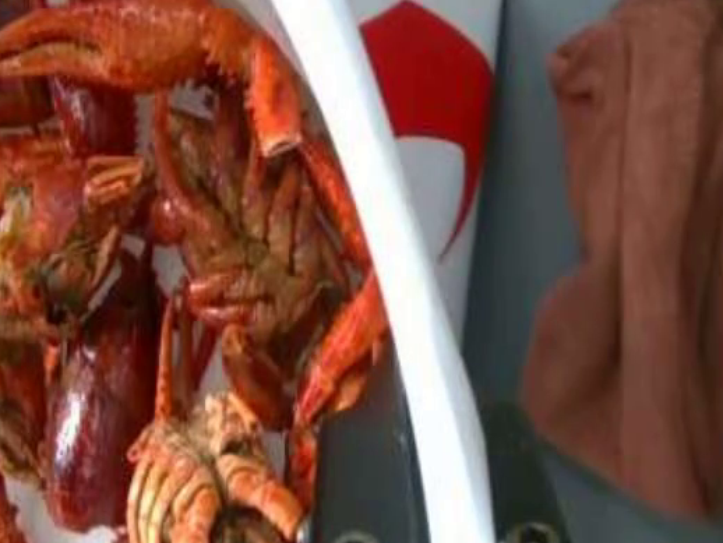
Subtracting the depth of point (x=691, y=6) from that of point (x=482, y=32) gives 9.0 centimeters.
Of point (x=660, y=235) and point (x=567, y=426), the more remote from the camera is point (x=567, y=426).
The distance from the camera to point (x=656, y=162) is 33.3 centimeters.
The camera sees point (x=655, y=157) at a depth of 33.3 centimeters.
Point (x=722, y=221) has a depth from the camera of 34.0 centimeters.
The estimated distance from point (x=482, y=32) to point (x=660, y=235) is 14.6 centimeters.
